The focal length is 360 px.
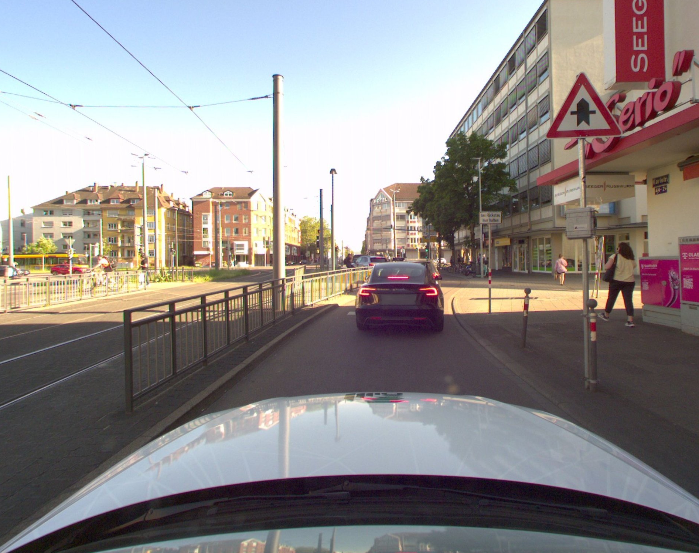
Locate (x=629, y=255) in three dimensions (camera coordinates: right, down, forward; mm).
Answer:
(5776, -418, 7044)

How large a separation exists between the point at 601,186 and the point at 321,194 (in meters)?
20.4

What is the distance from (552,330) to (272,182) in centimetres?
774

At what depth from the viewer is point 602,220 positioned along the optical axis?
2409cm

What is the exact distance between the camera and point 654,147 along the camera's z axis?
5971 millimetres

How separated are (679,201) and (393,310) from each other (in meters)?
6.11

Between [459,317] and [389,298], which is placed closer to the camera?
[389,298]

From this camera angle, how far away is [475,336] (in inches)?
266

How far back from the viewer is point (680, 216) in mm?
6723

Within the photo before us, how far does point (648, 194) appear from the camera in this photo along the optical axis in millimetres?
7432

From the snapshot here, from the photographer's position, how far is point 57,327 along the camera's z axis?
8337 millimetres

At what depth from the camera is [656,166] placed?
7.22 m

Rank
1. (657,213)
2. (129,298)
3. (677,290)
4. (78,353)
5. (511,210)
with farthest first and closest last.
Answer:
(511,210) > (129,298) > (657,213) > (677,290) > (78,353)

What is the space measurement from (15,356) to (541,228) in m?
24.8

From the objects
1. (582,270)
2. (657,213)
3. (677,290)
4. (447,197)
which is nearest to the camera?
(582,270)

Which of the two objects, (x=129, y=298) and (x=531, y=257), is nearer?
(x=129, y=298)

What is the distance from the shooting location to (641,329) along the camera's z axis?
21.8 feet

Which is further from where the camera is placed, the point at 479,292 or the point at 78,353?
the point at 479,292

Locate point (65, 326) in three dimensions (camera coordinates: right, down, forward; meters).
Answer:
(-6.28, 1.08, 8.42)

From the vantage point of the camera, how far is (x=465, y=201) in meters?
27.1

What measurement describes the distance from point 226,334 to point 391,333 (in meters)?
3.08

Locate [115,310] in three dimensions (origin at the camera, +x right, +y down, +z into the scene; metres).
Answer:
(-6.83, 0.96, 10.99)

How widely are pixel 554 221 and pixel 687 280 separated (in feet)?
67.8
